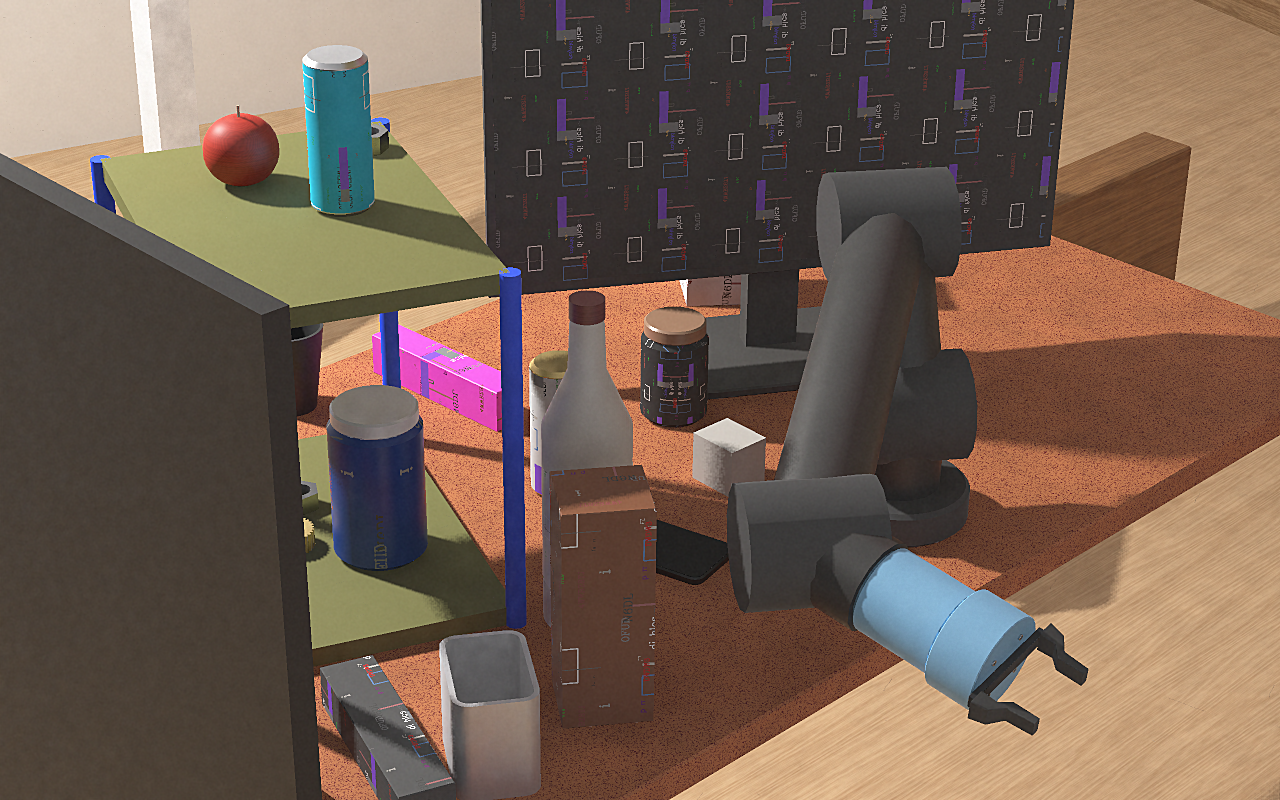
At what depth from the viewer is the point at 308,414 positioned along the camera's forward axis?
2.340 meters

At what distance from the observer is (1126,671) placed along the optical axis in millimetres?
3436

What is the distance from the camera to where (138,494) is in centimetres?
154.8

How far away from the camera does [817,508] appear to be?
1.795 m

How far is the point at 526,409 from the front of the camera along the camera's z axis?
235.4 cm

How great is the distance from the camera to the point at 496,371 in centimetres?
233.1

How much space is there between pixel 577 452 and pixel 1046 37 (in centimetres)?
76.7

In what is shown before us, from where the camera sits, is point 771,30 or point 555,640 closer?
point 555,640

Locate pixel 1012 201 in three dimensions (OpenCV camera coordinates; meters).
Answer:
(0.388, -0.207, 2.443)

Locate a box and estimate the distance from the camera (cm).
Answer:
[602,595], 182.1 cm

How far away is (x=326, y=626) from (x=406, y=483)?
0.463 ft

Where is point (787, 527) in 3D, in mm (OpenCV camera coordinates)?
(112, 97, 1785)

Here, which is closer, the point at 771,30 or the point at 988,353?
the point at 771,30

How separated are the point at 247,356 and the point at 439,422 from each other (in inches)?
37.08

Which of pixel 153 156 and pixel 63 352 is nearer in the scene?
pixel 63 352

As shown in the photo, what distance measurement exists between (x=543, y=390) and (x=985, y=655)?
581 millimetres

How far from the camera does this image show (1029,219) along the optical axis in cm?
245.8

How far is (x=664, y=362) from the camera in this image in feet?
7.494
